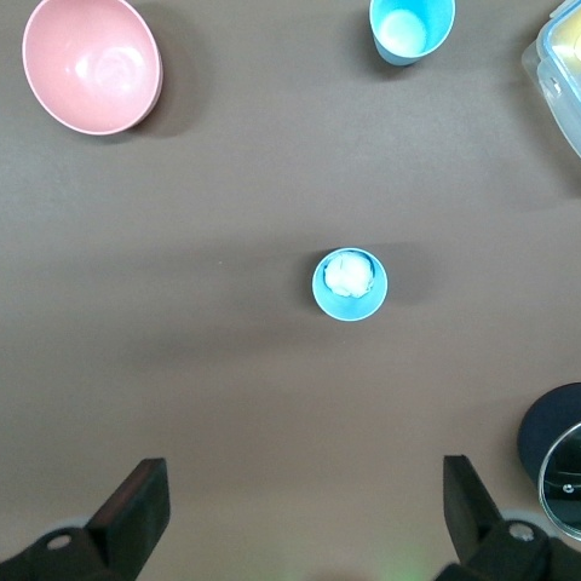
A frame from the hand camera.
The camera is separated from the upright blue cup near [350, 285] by 54.7 cm.
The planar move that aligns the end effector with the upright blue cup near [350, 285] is 2.9 cm to the right and 2.4 cm up.
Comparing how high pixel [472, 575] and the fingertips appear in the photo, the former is lower.
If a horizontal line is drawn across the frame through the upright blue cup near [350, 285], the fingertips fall below it.
